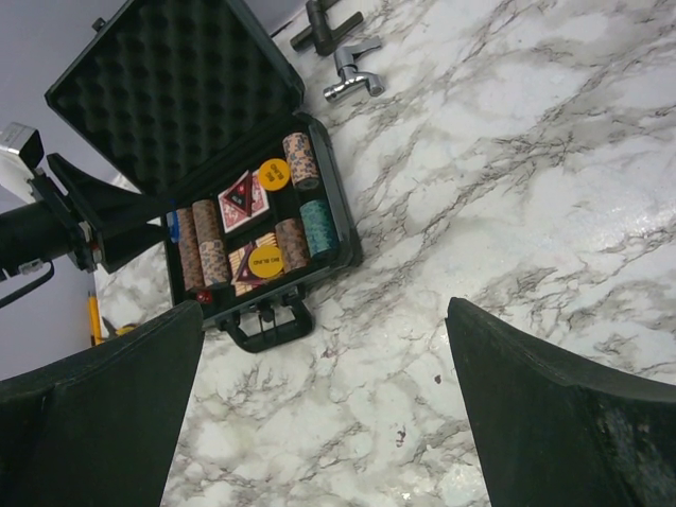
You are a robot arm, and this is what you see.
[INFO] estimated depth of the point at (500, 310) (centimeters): 43.3
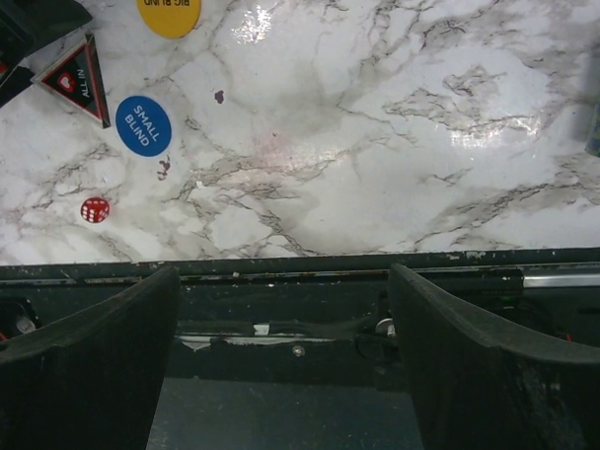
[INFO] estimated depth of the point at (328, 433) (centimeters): 42.5
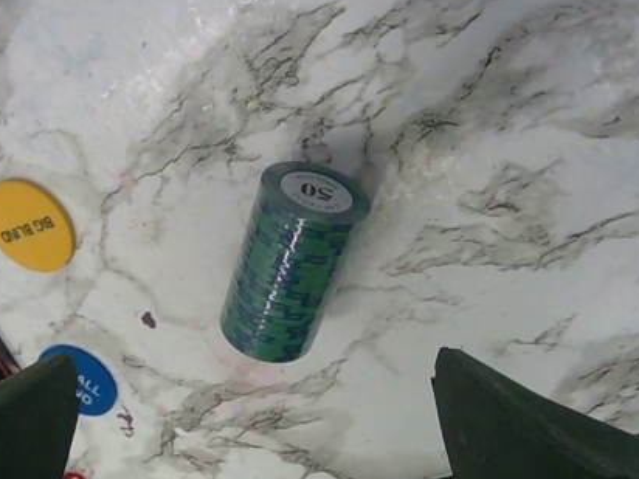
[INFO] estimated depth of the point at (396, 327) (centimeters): 25.9
